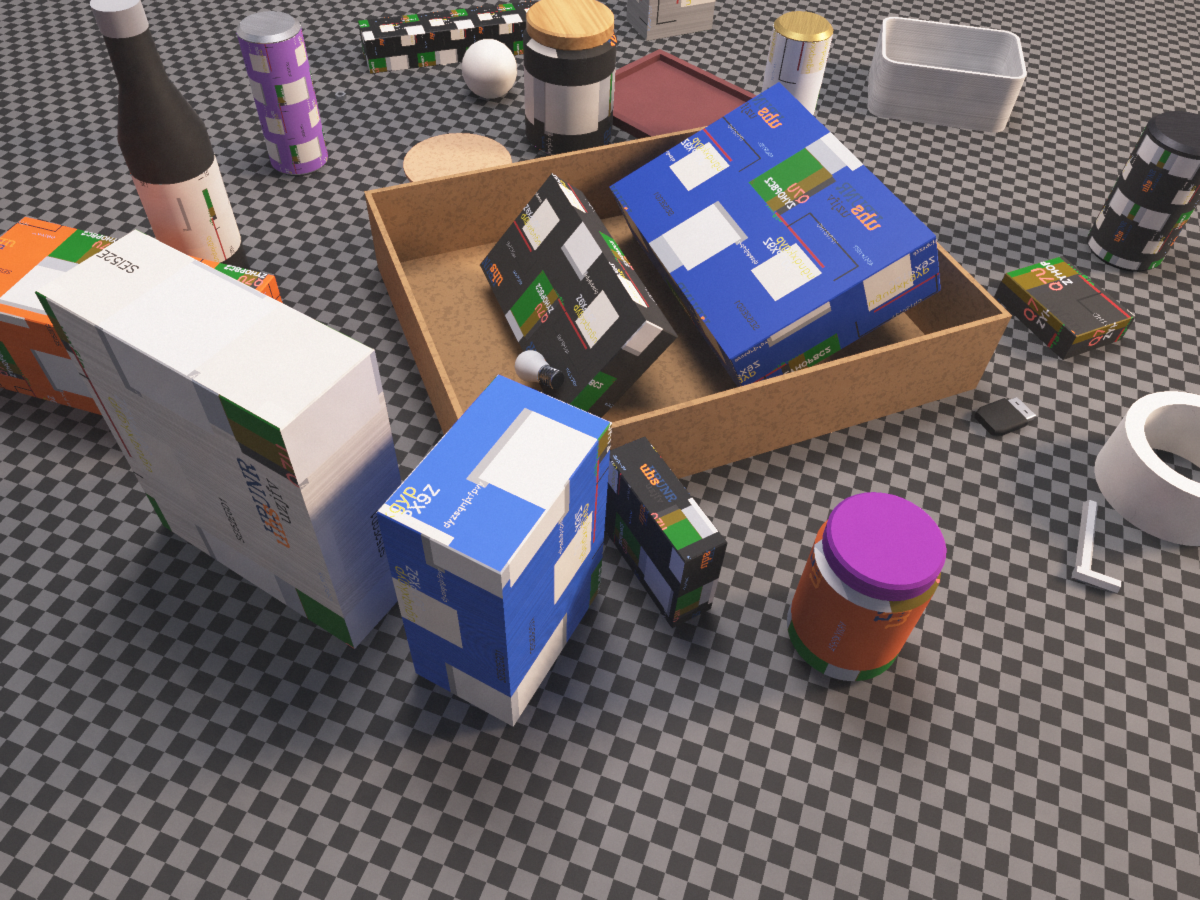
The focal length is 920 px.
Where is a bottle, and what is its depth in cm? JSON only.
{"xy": [166, 144], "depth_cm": 64.3}
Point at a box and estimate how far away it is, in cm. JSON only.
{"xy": [662, 532], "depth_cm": 53.1}
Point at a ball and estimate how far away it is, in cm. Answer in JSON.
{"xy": [489, 68], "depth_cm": 93.2}
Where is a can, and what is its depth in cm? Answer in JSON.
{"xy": [1151, 195], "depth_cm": 77.0}
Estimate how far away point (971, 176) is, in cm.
91.5
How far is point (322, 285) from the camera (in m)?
0.77
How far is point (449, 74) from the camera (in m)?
1.00
